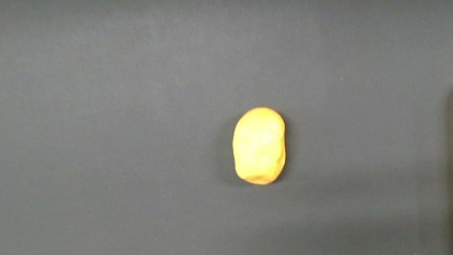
How wide do my fingers need to spread to hold the yellow potato?
roughly 2.4 inches
Estimate the distance between the camera and the yellow potato.
roughly 19.3 inches
how long is the yellow potato
roughly 3.6 inches
